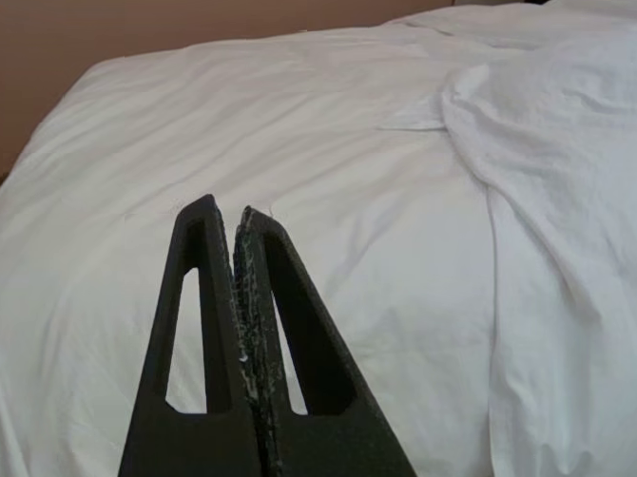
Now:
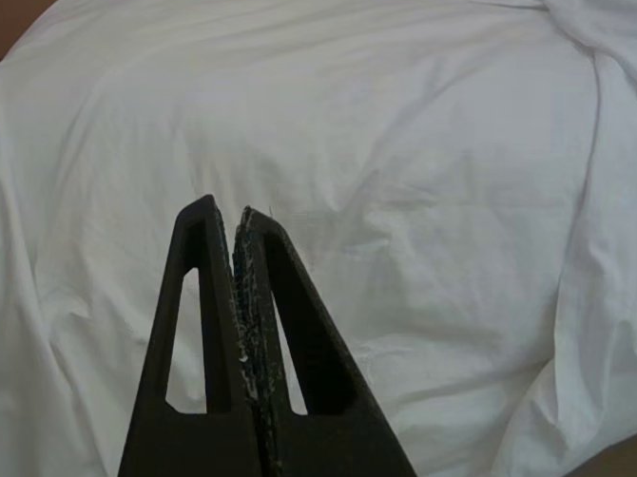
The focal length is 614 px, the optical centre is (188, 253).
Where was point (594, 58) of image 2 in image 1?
[488, 194]
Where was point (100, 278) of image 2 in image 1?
[90, 468]
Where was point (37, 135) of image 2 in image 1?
[18, 338]
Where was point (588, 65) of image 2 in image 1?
[482, 202]
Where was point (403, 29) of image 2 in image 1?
[326, 180]
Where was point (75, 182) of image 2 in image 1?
[57, 381]
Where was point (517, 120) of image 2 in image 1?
[429, 271]
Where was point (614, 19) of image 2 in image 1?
[503, 149]
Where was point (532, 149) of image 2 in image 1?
[446, 297]
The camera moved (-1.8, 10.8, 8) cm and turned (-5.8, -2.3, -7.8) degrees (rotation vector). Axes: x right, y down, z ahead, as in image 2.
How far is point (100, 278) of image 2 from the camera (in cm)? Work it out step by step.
In image 1: (90, 468)
Lens distortion: small
Corrected for the turn = (90, 468) rotated by (5.8, 2.3, 7.8) degrees = (94, 387)
Shift in y = 387 − 278 = 109 px
Pixels from centre = 387 − 253 = 134 px
Depth = (focal length × move down − pixels from centre × move ahead) / shift = (614 × 10.8 − 134 × 8) / 109 = (6631.2 − 1072) / 109 = 5559.2 / 109 = 51.0 cm
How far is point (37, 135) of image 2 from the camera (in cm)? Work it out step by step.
In image 1: (18, 338)
Lens distortion: small
Corrected for the turn = (18, 338) rotated by (5.8, 2.3, 7.8) degrees = (40, 253)
Shift in y = 253 − 135 = 118 px
Pixels from centre = 253 − 253 = 0 px
Depth = (focal length × move down − pixels from centre × move ahead) / shift = (614 × 10.8 − 0 × 8) / 118 = (6631.2 − 0) / 118 = 6631.2 / 118 = 56.2 cm
